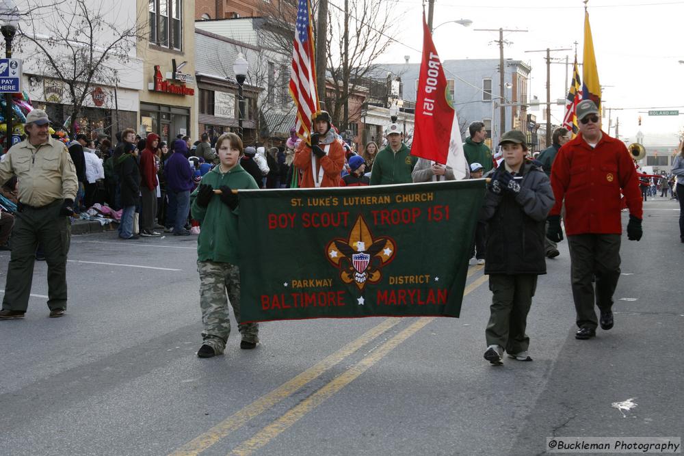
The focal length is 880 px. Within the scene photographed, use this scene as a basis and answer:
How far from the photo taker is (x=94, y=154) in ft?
59.4

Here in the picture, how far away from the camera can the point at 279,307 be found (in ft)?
22.0

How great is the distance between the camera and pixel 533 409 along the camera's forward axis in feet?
17.7

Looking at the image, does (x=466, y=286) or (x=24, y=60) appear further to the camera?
(x=24, y=60)

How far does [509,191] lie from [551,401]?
65.0 inches

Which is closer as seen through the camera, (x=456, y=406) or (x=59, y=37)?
(x=456, y=406)

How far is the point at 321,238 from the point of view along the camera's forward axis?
664cm

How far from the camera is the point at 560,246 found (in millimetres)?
15578

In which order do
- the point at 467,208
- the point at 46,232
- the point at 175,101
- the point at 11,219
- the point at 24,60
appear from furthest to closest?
the point at 175,101 > the point at 24,60 > the point at 11,219 > the point at 46,232 > the point at 467,208

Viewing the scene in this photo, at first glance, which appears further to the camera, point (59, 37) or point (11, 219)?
point (59, 37)

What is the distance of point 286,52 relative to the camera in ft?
113

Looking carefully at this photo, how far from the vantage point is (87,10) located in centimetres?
2394

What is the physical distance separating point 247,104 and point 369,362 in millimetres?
28265

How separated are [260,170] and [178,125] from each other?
1270 centimetres

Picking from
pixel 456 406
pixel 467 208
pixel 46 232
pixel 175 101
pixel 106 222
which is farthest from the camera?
pixel 175 101

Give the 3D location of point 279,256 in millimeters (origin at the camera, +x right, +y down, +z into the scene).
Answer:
(-476, 218, 6695)

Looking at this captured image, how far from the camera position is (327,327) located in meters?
8.02

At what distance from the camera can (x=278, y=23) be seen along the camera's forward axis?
3325 cm

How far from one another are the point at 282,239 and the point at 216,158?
16051mm

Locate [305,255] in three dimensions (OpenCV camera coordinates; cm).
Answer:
(-28, 21, 666)

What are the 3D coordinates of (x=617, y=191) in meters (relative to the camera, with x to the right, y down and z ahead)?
(2.34, -0.31, 7.49)

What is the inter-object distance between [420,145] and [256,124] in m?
24.4

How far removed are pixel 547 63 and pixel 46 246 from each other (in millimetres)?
66496
